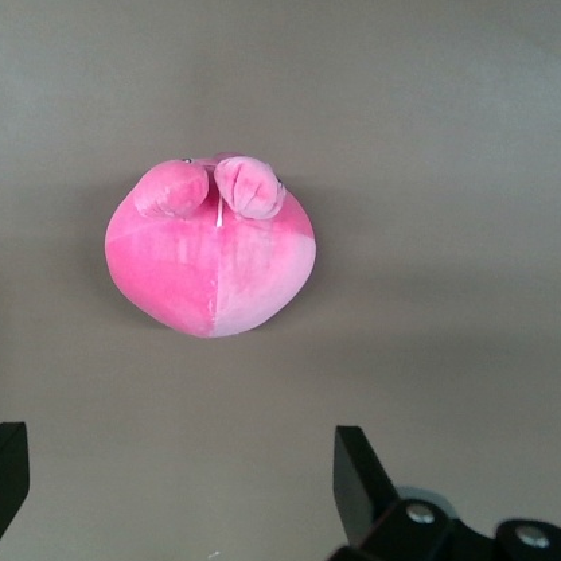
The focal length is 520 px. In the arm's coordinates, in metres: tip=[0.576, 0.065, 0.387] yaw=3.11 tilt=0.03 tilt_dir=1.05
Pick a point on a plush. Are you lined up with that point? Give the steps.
Plush: at (210, 246)
Where the gripper would land: (208, 280)
Gap right in the image ≈ 0.002 m
Gap up in the image ≈ 0.027 m
Image right, in the arm's axes = (cos(yaw), sin(yaw)) = (cos(3.11), sin(3.11)) = (-1.000, 0.032)
Image up, in the arm's axes = (-sin(yaw), cos(yaw)) = (-0.032, -1.000)
Move = gap right · image right + gap up · image up = 0.002 · (-1.000, 0.032) + 0.027 · (-0.032, -1.000) = (-0.003, -0.027) m
New position = tip + move = (0.576, 0.065) + (-0.003, -0.027) = (0.573, 0.038) m
Length of the move = √((-0.003)² + (-0.027)²) = 0.027 m
Lined up (within 0.02 m)? 0.027 ≥ 0.02, so no
